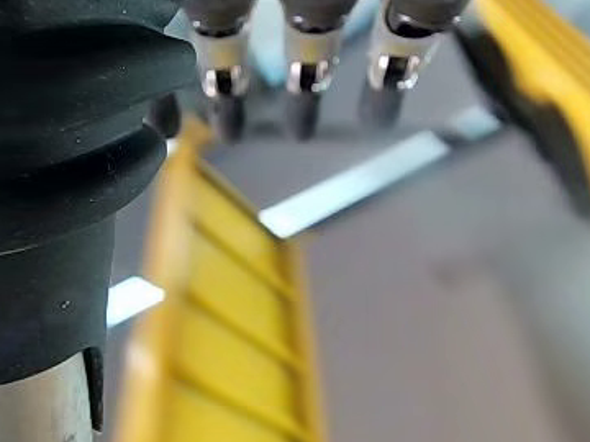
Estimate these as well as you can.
camera to the point at [220, 35] distance pls
Answer:
5.0 inches
What's the camera depth reading for the point at [48, 225]?
Answer:
2.4 inches
does the point at [169, 71] exceed 4 inches in distance from the camera
Answer:
No
From this vantage point, how far off is the point at [31, 177]?
Answer:
2.3 inches
